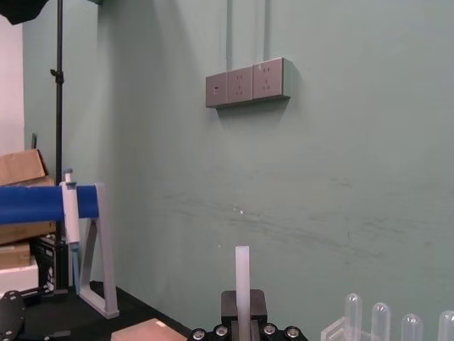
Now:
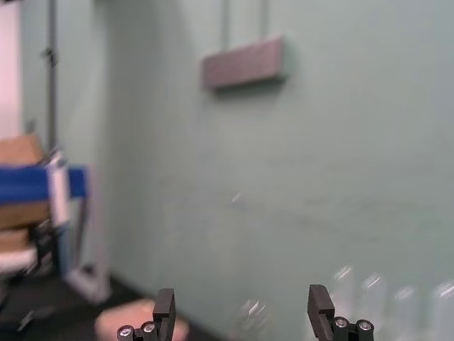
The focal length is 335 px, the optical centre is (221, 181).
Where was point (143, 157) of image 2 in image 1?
[147, 173]
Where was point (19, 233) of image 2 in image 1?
[21, 248]
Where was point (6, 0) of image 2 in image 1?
[11, 24]
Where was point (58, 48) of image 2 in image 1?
[63, 65]
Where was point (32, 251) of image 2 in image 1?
[34, 267]
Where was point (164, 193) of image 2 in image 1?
[169, 209]
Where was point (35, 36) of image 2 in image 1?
[40, 52]
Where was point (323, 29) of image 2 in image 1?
[323, 52]
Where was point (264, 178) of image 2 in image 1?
[268, 195]
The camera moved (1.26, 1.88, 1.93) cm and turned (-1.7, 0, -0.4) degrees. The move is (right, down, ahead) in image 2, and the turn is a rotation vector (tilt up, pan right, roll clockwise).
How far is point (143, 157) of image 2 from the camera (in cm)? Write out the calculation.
Same point in image 1: (147, 173)
Lens distortion: small
With the camera's turn undone = (147, 173) rotated by (1.7, 0, 0.4) degrees = (147, 163)
Parallax in y = 163 - 157 = 6 px, too small to triangulate
Depth ≈ 122.3 cm
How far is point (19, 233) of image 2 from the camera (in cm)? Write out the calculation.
Same point in image 1: (21, 248)
Lens distortion: small
With the camera's turn undone = (21, 248) rotated by (1.7, 0, 0.4) degrees = (22, 236)
Parallax in x = 22 - 19 = 3 px, too small to triangulate
Depth ≈ 166.0 cm
